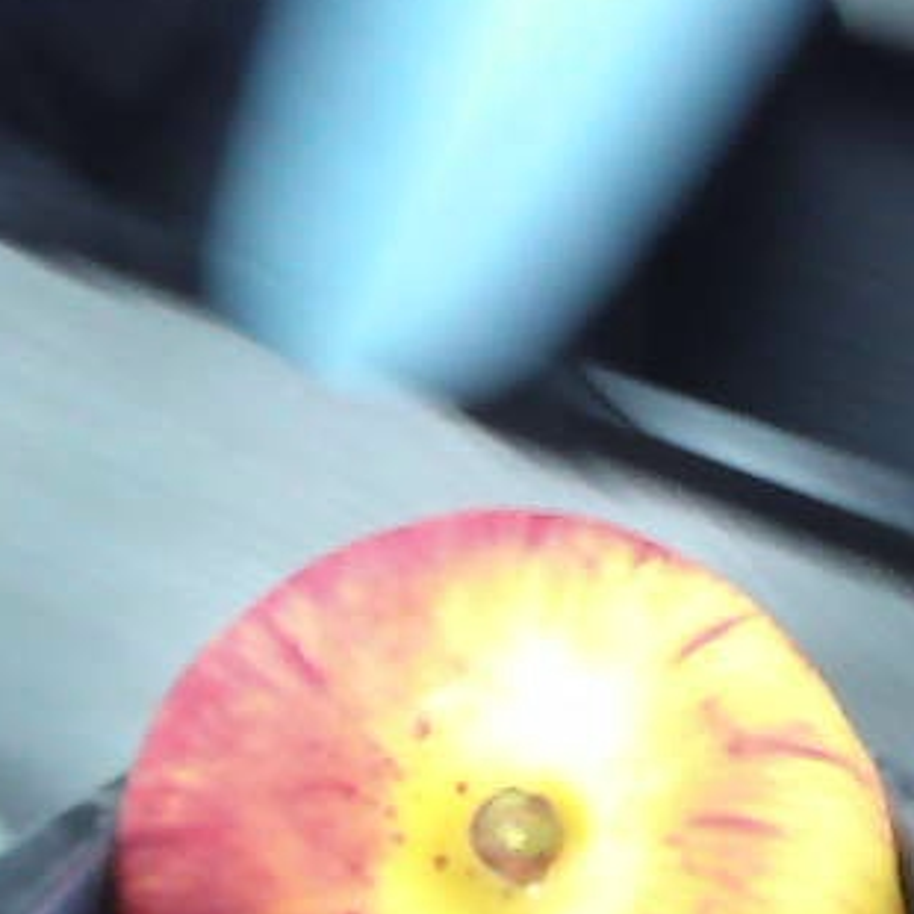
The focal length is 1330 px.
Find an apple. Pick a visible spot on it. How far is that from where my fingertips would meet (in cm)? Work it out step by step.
Where the fingertips would meet: at (514, 797), depth ≈ 13.4 cm
Apple: at (508, 853), depth ≈ 10.0 cm
Forward = object depth - fingertip depth = 10.0 - 13.4 = -3.4 cm
Right of the fingertips ≈ 0.0 cm
Down from the fingertips ≈ -0.2 cm
Distance = √(forward² + right² + down²) = √((-3.4)² + 0.0² + (-0.2)²) = 3.4 cm
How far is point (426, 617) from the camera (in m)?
0.109
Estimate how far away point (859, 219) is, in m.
0.266
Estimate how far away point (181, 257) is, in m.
0.267
